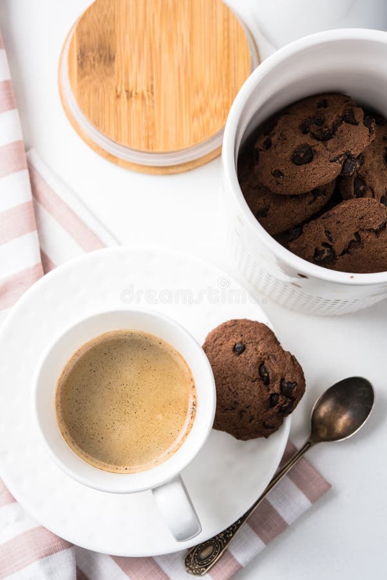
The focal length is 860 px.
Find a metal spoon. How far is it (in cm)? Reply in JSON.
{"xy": [322, 428], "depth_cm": 43.4}
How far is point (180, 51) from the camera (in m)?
0.438
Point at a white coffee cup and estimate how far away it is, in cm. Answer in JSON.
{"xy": [151, 477], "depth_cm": 37.0}
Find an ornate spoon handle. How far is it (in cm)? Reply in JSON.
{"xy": [223, 539], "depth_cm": 42.6}
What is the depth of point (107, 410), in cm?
40.4
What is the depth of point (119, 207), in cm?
44.6
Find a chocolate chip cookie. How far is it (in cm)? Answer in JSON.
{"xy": [252, 378], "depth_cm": 40.2}
